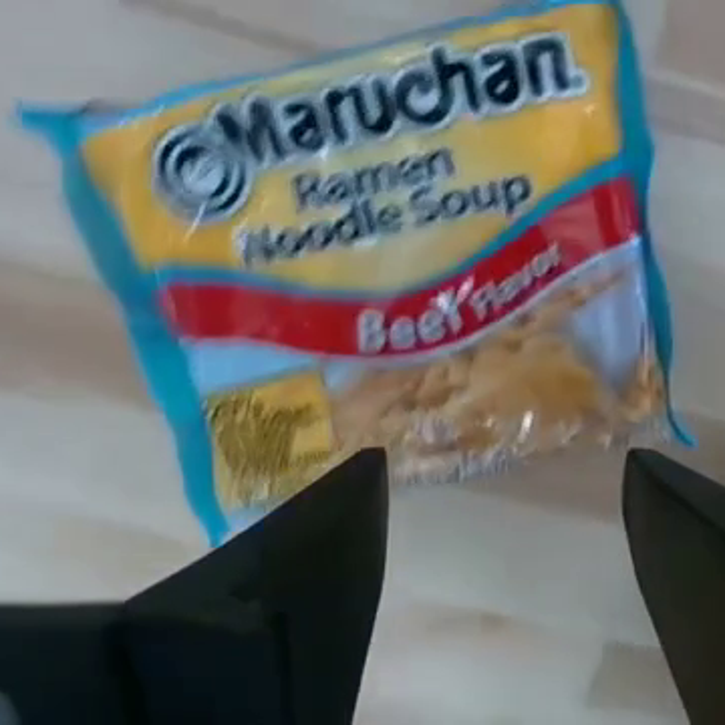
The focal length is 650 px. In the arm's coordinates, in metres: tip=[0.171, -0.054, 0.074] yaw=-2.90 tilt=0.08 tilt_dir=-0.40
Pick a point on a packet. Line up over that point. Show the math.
Packet: at (399, 262)
Where the gripper would land: (508, 375)
Gap right in the picture ≈ -0.027 m
Gap up in the picture ≈ 0.028 m
Picture right, in the arm's axes = (cos(yaw), sin(yaw)) = (cos(-2.90), sin(-2.90)) = (-0.971, -0.239)
Picture up, in the arm's axes = (-sin(yaw), cos(yaw)) = (0.239, -0.971)
Move = gap right × picture right + gap up × picture up = -0.027 × (-0.971, -0.239) + 0.028 × (0.239, -0.971) = (0.033, -0.021) m
New position = tip + move = (0.171, -0.054) + (0.033, -0.021) = (0.204, -0.075) m
Length of the move = √(0.033² + (-0.021)²) = 0.039 m
Lined up before the move (within 0.02 m)? 0.039 ≥ 0.02, so no
